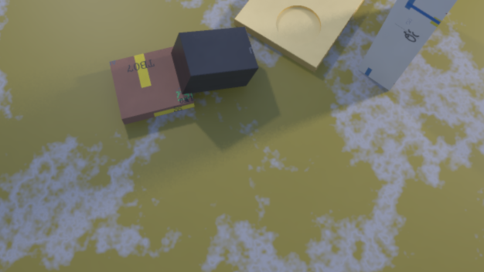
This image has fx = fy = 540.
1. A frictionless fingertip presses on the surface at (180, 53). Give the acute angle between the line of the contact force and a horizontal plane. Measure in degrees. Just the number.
17
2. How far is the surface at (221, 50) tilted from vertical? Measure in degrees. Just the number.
74
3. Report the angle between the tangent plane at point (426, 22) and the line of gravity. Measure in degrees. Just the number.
0
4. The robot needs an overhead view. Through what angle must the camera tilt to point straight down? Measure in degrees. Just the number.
18
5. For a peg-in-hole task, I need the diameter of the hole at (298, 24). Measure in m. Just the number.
0.05
